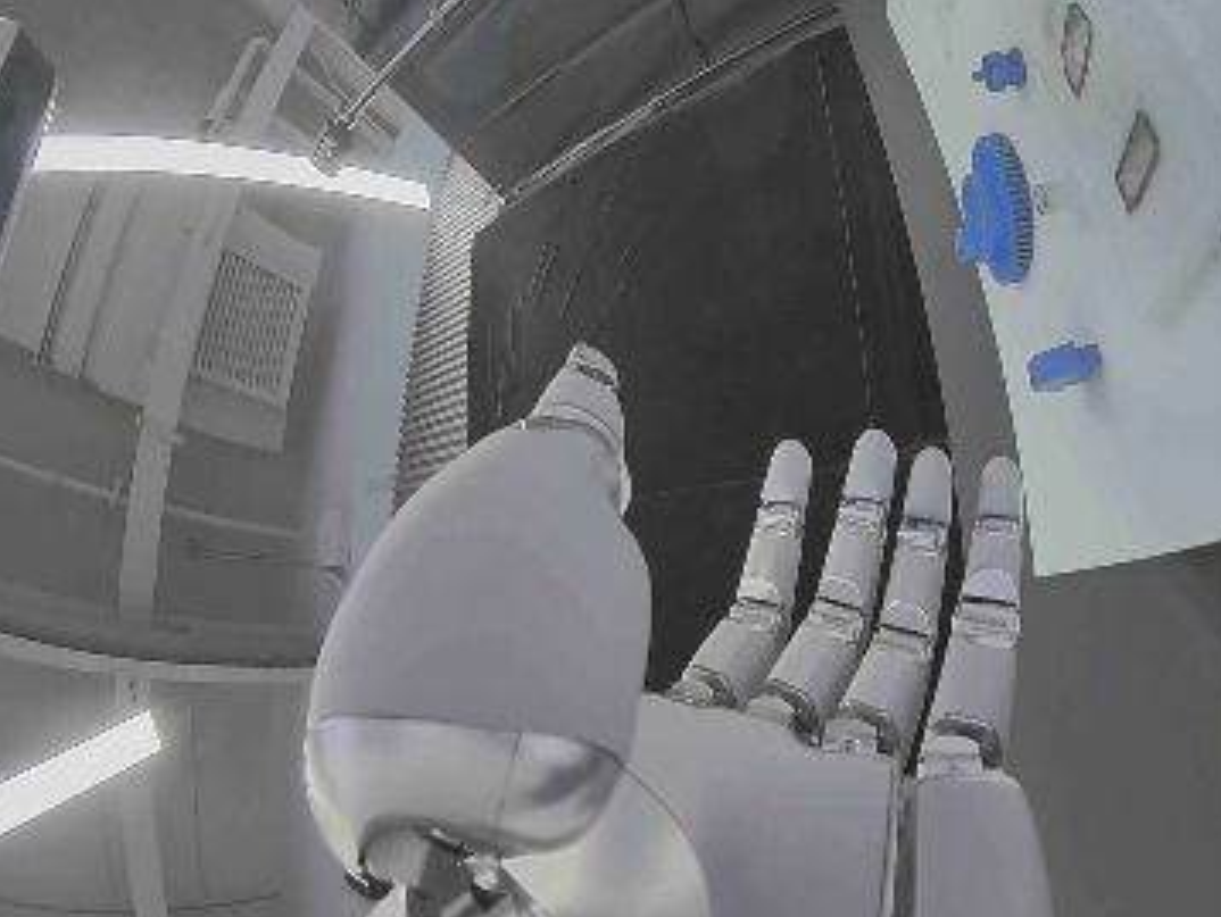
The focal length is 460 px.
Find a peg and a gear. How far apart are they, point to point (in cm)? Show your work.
Peg: pixel (1062, 369), depth ≈ 11.8 cm
Gear: pixel (994, 213), depth ≈ 16.8 cm
Gap across the image ≈ 6.6 cm
Depth gap = 16.8 − 11.8 = 5.0 cm
Distance = √(gap across the image² + depth gap²) = √(6.6² + 5.0²) = 8.3 cm
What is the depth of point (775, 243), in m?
0.94
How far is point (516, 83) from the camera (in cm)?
130.0
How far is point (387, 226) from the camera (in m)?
2.12
